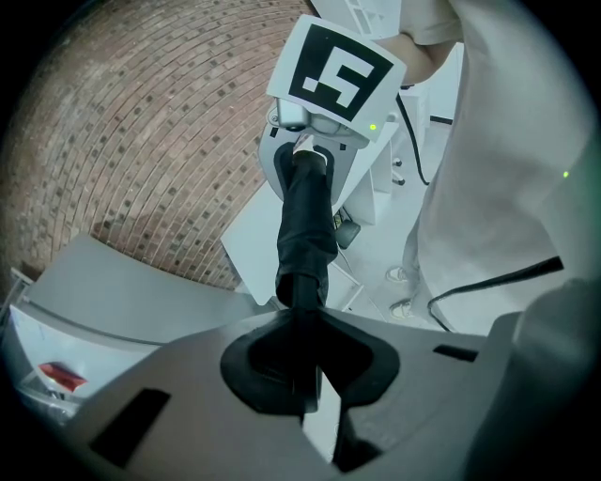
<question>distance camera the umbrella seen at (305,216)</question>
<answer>144 mm</answer>
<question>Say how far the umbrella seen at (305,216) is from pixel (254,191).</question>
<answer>991 mm</answer>
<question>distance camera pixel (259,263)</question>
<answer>684 mm</answer>
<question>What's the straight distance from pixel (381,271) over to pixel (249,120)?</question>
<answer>1507 mm</answer>
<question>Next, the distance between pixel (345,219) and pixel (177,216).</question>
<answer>1397 mm</answer>
